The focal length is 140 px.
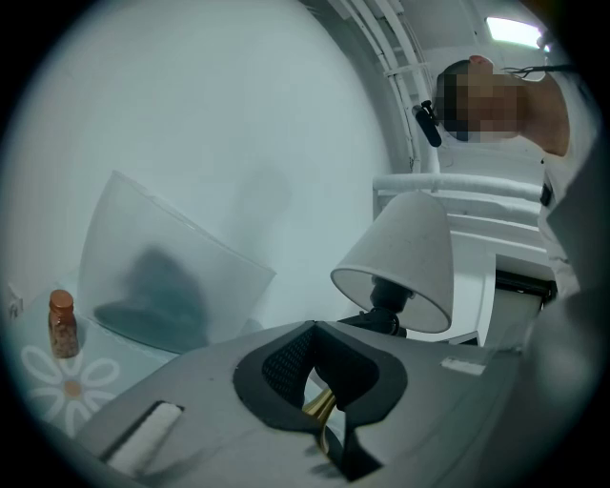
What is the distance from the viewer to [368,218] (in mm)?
1168

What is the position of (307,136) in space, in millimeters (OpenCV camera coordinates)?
(3, -522, 603)

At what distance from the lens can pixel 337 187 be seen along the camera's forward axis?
0.82 metres

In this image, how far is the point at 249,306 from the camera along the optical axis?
0.28 m

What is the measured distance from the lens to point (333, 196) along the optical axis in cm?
79.7

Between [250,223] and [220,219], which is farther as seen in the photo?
[250,223]

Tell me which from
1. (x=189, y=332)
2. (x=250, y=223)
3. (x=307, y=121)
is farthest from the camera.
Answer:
(x=307, y=121)

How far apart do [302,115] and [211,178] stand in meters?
0.53

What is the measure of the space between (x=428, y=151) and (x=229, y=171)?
1.82 meters

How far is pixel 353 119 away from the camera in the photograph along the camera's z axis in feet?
2.75

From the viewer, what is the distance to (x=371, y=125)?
103.0 centimetres

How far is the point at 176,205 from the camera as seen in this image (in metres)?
0.32

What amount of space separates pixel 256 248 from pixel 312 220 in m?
0.31

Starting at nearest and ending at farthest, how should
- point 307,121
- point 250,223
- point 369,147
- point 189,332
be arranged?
point 189,332
point 250,223
point 307,121
point 369,147

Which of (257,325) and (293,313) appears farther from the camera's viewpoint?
(293,313)

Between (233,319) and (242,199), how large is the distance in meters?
0.38

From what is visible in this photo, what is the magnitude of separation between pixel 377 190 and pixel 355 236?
0.55 m

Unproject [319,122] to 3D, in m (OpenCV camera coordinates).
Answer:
(0.070, -0.655, 0.635)

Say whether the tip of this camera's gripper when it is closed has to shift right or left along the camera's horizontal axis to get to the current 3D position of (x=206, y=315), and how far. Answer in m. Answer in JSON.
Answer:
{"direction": "left", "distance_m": 0.196}

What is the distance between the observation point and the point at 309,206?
68.5 cm

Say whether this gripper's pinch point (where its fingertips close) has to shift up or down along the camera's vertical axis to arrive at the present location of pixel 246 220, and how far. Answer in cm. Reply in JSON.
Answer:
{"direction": "up", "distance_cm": 13.8}

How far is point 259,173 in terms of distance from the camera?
1.607 feet

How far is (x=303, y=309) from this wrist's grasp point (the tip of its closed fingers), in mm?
723

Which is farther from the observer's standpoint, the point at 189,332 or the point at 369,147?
the point at 369,147

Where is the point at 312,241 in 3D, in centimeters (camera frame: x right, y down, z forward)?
(2.8, -1.4, 73.3)

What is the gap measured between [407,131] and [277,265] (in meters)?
1.77

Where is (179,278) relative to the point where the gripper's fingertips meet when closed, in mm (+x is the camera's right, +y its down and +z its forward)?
(-210, 2, 72)
